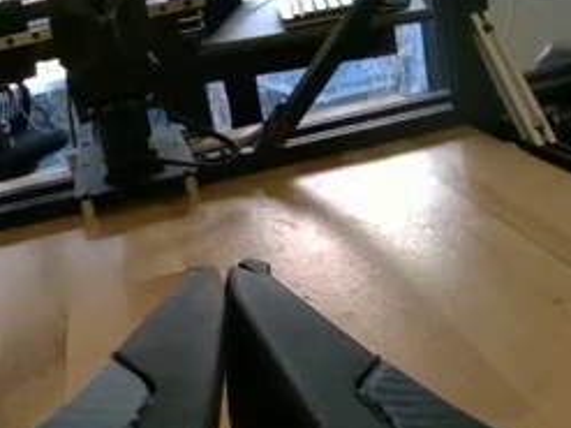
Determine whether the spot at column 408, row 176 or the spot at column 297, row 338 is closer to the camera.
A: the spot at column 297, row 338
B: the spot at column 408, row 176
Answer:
A: the spot at column 297, row 338
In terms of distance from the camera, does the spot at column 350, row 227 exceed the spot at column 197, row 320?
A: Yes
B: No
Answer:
A: Yes
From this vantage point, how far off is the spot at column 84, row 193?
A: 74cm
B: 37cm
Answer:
A: 74cm
